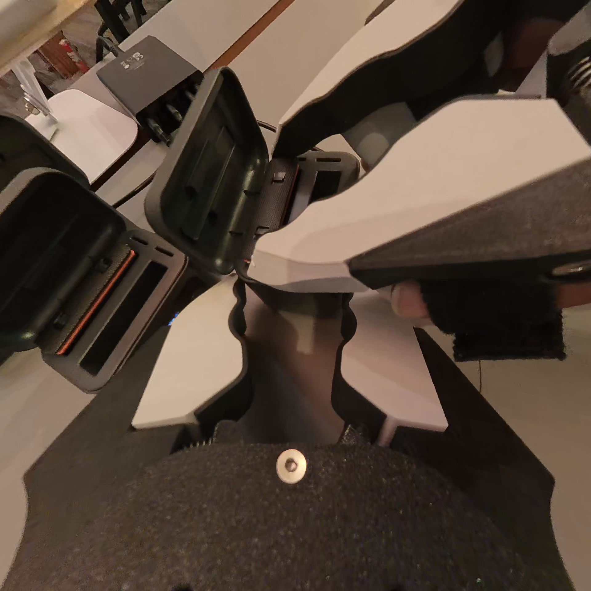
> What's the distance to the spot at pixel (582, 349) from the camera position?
The photo places the spot at pixel (582, 349) at a depth of 120 mm.
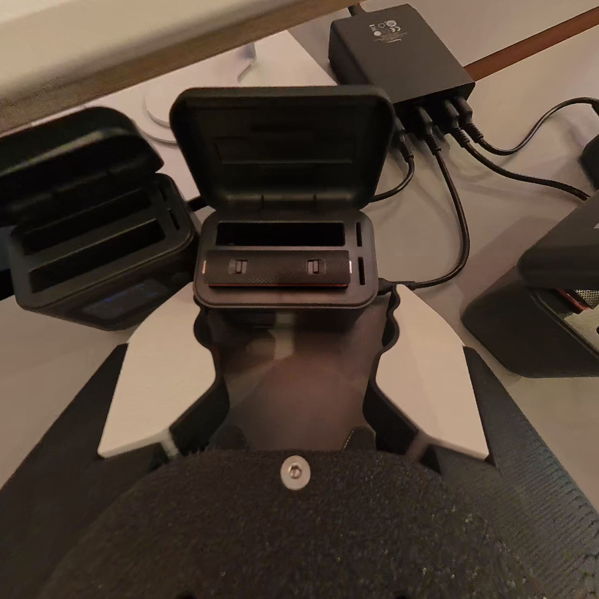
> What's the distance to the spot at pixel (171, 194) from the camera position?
The photo places the spot at pixel (171, 194) at a depth of 116 mm.
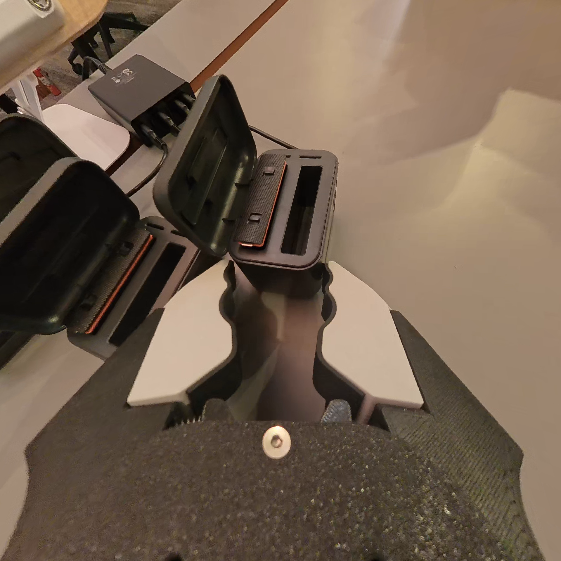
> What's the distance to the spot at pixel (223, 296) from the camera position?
The photo places the spot at pixel (223, 296) at a depth of 97 mm.
